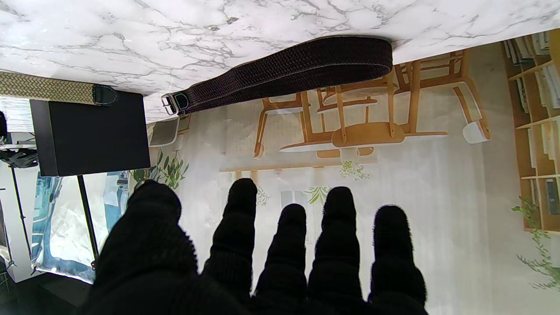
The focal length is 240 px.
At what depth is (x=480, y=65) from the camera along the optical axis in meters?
0.551

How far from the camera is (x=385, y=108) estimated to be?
0.620 meters

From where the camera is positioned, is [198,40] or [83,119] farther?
[83,119]

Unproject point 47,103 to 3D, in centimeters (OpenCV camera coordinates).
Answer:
(-34.7, -9.8, 35.9)

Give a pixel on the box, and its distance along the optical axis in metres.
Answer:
(89, 131), 0.400 metres

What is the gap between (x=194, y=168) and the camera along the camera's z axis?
87.3cm

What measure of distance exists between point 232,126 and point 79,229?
60.80 inches

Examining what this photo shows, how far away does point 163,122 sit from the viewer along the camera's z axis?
38.93 inches

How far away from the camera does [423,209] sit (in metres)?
0.579

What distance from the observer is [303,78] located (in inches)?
15.07

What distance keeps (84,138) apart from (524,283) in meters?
0.913

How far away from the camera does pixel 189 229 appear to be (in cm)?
86.2

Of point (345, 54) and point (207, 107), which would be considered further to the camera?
point (207, 107)

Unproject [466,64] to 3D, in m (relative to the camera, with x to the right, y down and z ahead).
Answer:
(0.453, -0.244, 0.558)

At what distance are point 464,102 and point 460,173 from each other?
6.60 inches

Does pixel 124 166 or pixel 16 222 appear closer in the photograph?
pixel 124 166

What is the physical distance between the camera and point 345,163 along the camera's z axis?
0.647 metres

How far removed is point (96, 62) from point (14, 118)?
495 mm
